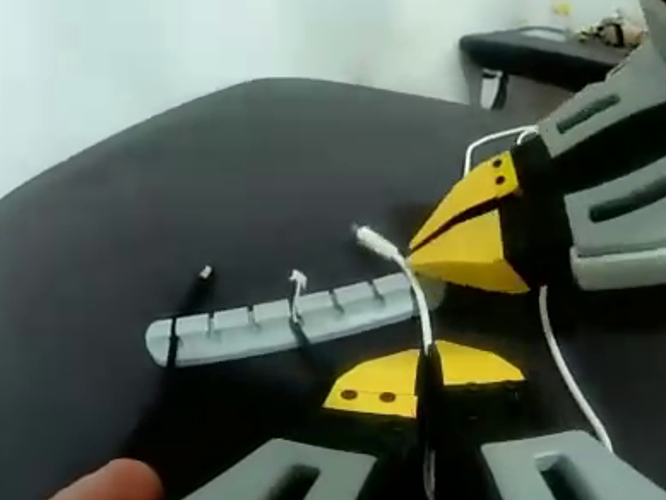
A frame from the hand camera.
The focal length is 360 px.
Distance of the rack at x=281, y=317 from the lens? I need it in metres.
0.138 m.
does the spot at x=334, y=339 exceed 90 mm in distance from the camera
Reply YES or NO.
YES
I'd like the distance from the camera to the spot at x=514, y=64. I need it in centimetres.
89.4 cm or so.
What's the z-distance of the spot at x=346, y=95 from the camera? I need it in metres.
Its depth is about 0.395 m.
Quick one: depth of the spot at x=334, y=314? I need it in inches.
It's 5.5 in away.
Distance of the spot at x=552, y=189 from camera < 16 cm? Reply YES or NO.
YES
